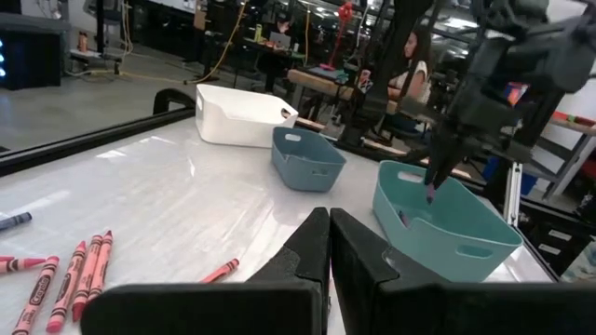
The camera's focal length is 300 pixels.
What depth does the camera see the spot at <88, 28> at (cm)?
about 301.7 centimetres

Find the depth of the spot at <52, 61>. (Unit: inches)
about 89.5 inches

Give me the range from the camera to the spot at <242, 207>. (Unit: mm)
about 415 millimetres

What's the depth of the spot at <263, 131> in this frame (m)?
about 0.610 metres

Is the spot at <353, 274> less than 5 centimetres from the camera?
no

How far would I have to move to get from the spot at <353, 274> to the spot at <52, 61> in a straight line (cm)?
about 302.9 centimetres

